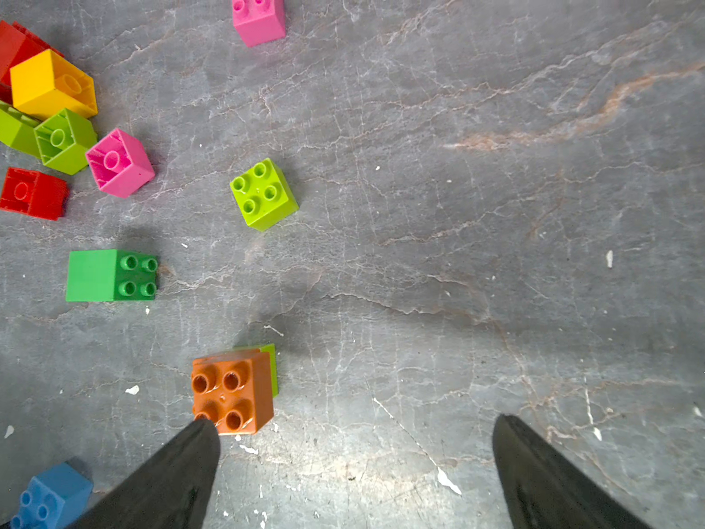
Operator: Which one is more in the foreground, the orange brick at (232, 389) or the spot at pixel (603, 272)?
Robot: The orange brick at (232, 389).
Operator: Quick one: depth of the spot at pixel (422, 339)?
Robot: About 18.2 cm.
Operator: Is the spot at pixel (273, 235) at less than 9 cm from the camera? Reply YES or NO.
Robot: NO.
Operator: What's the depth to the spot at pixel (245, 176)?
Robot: About 19.4 cm.
